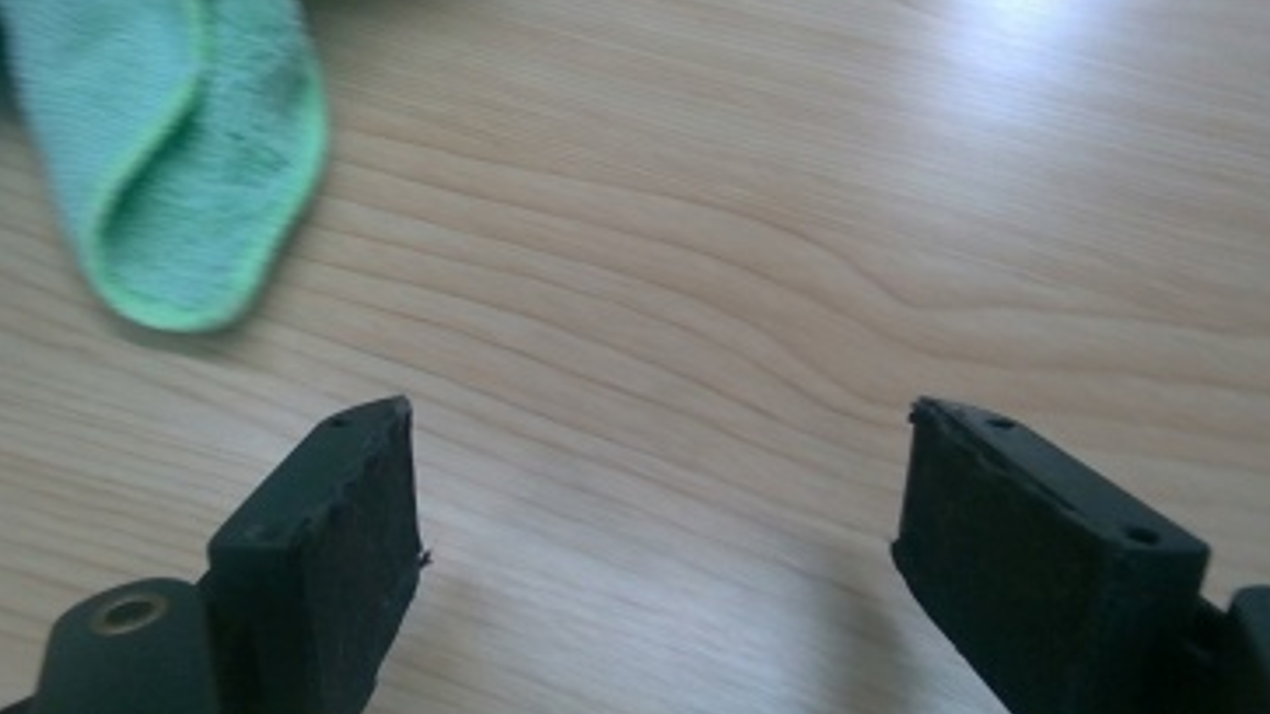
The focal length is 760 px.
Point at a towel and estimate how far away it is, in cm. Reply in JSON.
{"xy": [166, 68], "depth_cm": 16.0}
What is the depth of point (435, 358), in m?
0.140
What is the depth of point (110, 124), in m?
0.153
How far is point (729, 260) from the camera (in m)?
0.152
